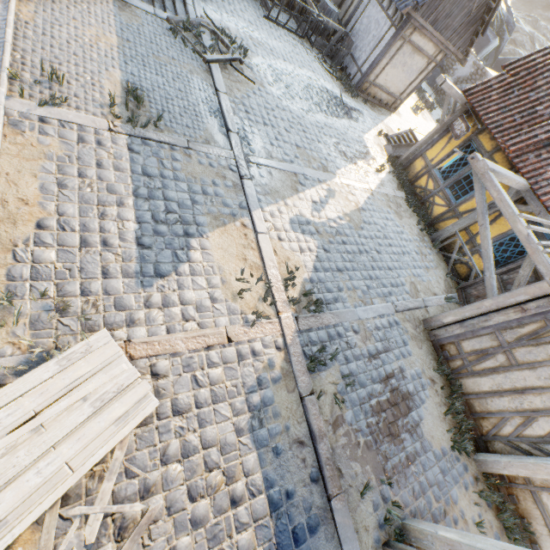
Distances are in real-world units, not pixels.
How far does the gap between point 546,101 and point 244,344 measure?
35.7ft

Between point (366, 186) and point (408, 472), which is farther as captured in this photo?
point (366, 186)

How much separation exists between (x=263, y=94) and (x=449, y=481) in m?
10.6

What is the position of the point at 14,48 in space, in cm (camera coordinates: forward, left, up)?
(476, 451, 392)

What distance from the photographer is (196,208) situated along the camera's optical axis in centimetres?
520

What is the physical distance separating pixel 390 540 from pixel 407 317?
14.6 ft

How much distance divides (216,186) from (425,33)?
11.5 meters

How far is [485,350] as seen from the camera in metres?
6.14

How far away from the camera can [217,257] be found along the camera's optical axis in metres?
4.98

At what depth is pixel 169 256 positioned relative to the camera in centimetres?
452

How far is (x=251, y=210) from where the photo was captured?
5.84 meters

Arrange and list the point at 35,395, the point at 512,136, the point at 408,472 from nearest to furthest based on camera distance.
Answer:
the point at 35,395 < the point at 408,472 < the point at 512,136

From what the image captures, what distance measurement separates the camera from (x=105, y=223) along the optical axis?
4.21 m

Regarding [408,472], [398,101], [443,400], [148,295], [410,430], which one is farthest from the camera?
[398,101]

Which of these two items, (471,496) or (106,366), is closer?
(106,366)

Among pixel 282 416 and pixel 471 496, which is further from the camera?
pixel 471 496

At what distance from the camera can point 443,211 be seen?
9672 millimetres

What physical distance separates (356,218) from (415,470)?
234 inches

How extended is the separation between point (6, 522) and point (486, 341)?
8.05 meters

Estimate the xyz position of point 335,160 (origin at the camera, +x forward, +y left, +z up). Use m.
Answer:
(8.77, -1.93, 3.66)

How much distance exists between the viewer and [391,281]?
7.42 m

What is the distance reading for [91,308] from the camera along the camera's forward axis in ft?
11.9

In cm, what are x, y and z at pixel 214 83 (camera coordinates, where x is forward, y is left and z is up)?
(720, 159, 501)
